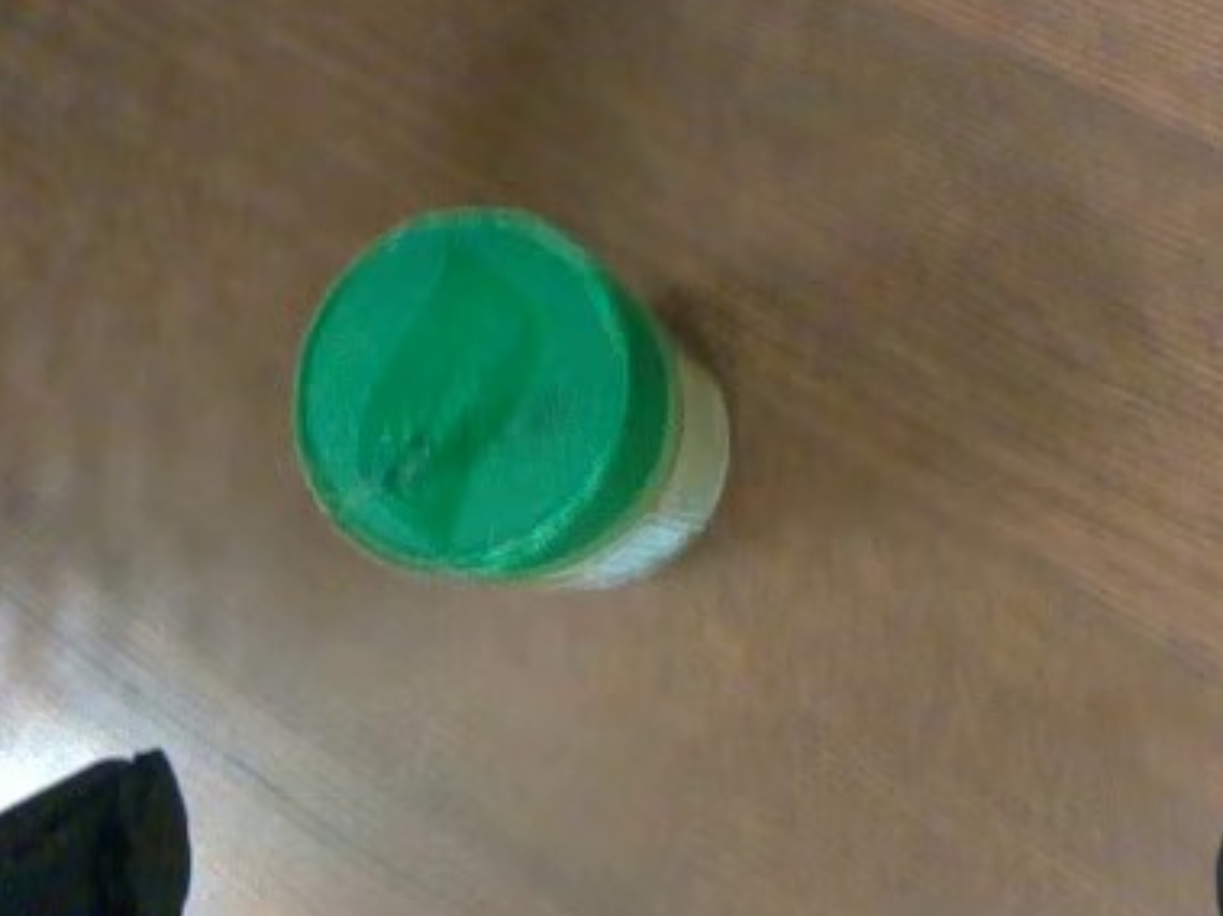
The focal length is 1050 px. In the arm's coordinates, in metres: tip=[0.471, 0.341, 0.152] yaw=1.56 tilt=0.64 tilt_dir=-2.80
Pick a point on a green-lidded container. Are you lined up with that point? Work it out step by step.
Green-lidded container: pixel (511, 417)
Spot straight below the gripper: (845, 708)
Error right in the picture ~ -0.048 m
Error up in the picture ~ 0.053 m
Picture right, in the arm's axes = (cos(yaw), sin(yaw)) = (cos(1.56), sin(1.56)) = (0.011, 1.000)
Picture up, in the arm's axes = (-sin(yaw), cos(yaw)) = (-1.000, 0.011)
Move = error right * picture right + error up * picture up = -0.048 * (0.011, 1.000) + 0.053 * (-1.000, 0.011) = (-0.054, -0.047) m
Target = tip + move = (0.471, 0.341) + (-0.054, -0.047) = (0.417, 0.294) m
Distance to move = sqrt((-0.054)**2 + (-0.047)**2) = 0.072 m
Lined up (within 0.02 m)? 0.072 >= 0.02, so no
